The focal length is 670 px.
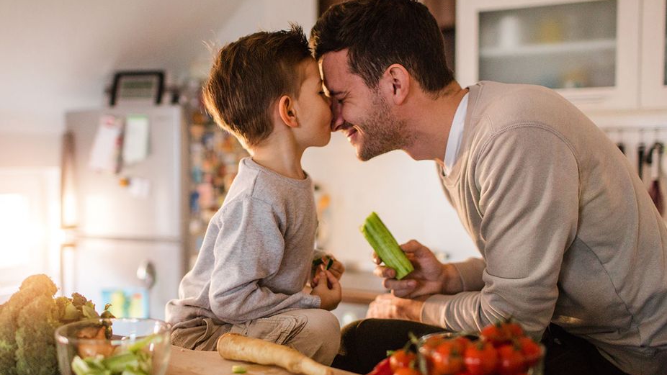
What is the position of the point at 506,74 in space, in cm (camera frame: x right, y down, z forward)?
(76, -50, 297)

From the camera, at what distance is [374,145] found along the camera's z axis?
187cm

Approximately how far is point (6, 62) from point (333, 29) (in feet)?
6.23

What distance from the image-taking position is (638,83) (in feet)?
8.94

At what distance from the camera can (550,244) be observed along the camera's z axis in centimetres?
137

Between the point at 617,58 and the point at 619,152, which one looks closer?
the point at 619,152

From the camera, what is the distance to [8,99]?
3.18 m

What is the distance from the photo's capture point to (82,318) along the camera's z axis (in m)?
1.24

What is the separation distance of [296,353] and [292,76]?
2.33 feet

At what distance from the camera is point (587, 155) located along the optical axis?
145 centimetres

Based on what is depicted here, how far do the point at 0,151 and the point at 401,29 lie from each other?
2348 millimetres

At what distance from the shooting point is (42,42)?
300cm

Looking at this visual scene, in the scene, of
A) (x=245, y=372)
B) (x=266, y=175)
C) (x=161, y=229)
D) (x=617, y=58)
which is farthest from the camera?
(x=161, y=229)

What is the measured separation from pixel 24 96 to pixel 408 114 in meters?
2.29

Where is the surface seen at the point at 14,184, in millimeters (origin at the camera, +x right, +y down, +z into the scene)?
(-1667, -15, 3447)

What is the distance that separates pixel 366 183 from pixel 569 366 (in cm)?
212

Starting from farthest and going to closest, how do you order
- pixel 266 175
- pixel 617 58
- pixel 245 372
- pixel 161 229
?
pixel 161 229 > pixel 617 58 > pixel 266 175 > pixel 245 372

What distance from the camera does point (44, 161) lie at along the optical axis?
138 inches

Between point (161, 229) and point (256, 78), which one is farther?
point (161, 229)

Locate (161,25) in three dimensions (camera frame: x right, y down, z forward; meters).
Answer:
(-0.90, -0.85, 3.45)

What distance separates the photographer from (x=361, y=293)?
2.90 meters

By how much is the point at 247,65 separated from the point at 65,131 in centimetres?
238
